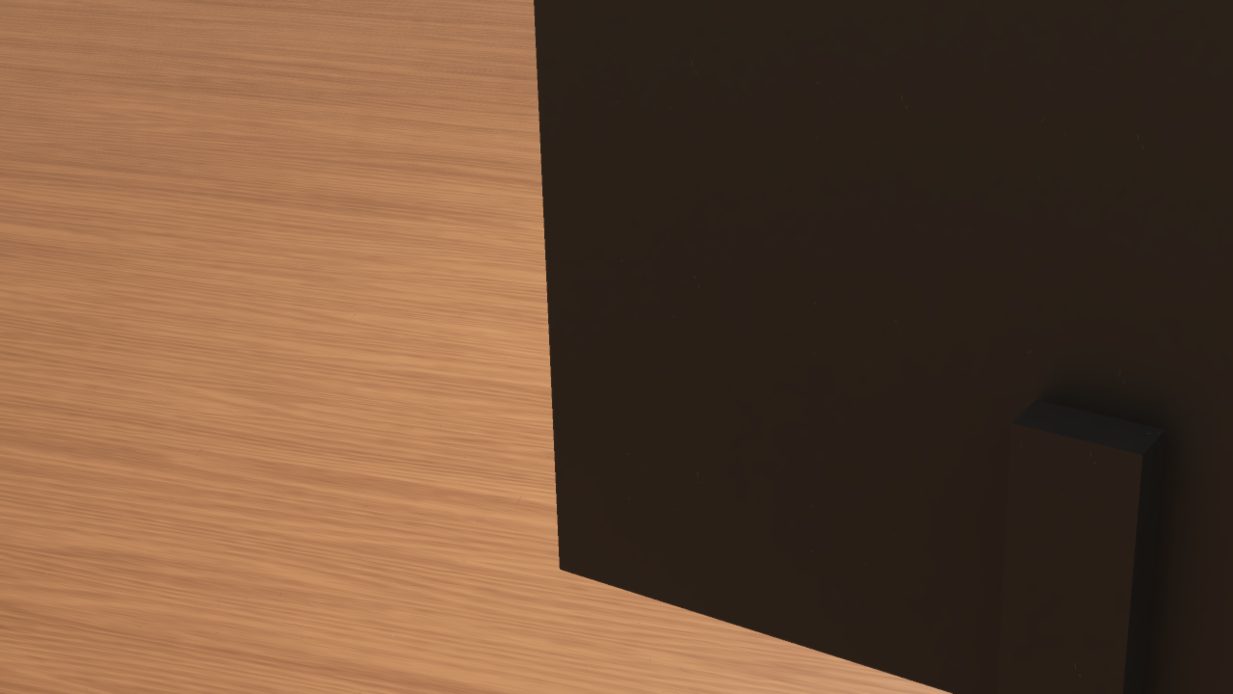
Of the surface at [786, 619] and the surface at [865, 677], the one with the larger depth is the surface at [865, 677].
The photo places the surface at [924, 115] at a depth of 0.871 m.
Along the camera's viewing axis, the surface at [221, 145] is 2.058 m out.
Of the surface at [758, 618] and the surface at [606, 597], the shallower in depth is the surface at [758, 618].
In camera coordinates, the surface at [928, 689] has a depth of 1.194 m.
